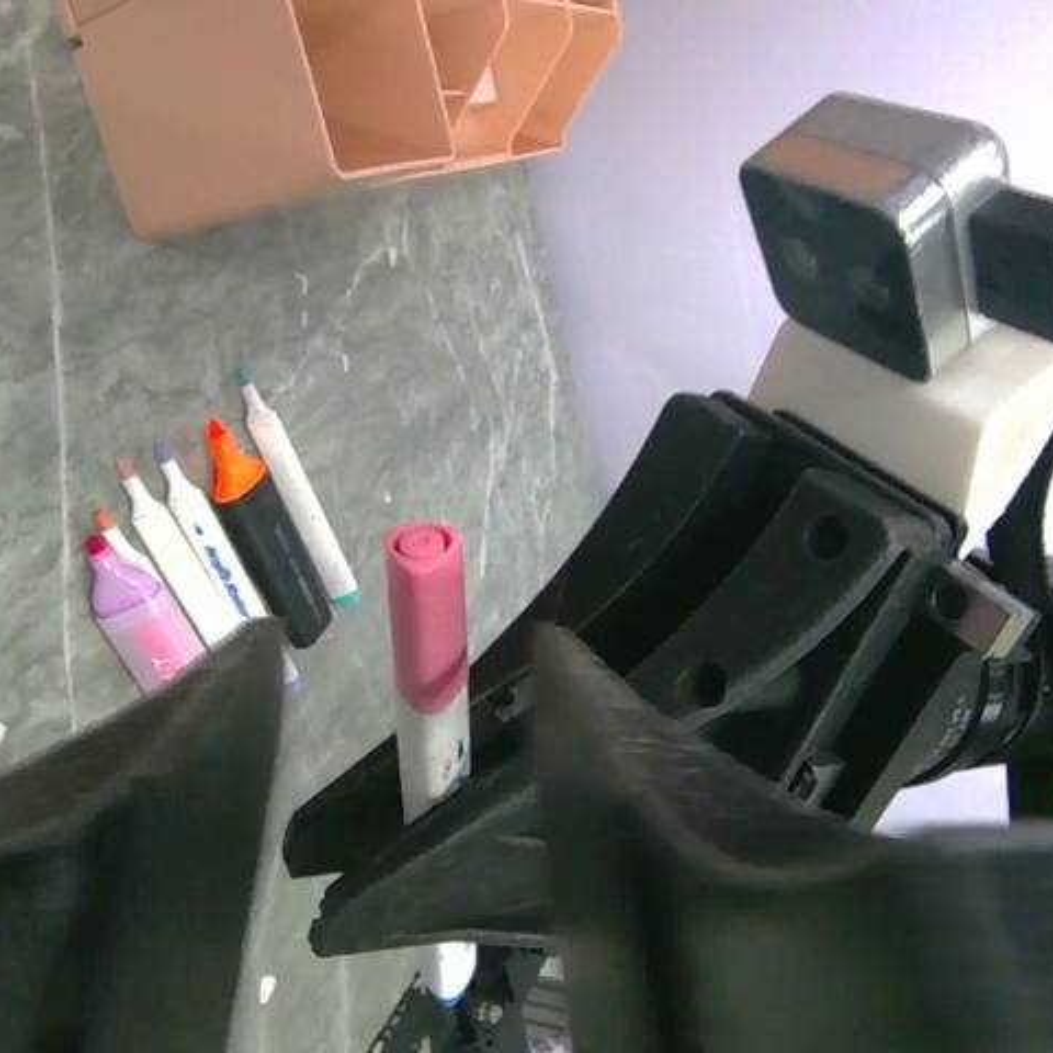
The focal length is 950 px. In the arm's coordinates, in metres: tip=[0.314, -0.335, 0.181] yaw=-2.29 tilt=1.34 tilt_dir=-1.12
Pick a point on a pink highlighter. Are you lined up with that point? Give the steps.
Pink highlighter: at (143, 624)
Where the gripper would land if it went straight down: (408, 643)
Error right in the image ~ 0.084 m (measured parallel to the ground, though from here the point appears left of the landing spot)
Error up in the image ~ 0.021 m
Image right, in the arm's axes = (cos(yaw), sin(yaw)) = (cos(-2.29), sin(-2.29)) = (-0.659, -0.752)
Image up, in the arm's axes = (-sin(yaw), cos(yaw)) = (0.752, -0.659)
Move = error right * image right + error up * image up = 0.084 * (-0.659, -0.752) + 0.021 * (0.752, -0.659) = (-0.040, -0.077) m
New position = tip + move = (0.314, -0.335) + (-0.040, -0.077) = (0.274, -0.412) m
Distance to move = sqrt((-0.040)**2 + (-0.077)**2) = 0.087 m
Lined up (within 0.02 m)? 0.087 >= 0.02, so no
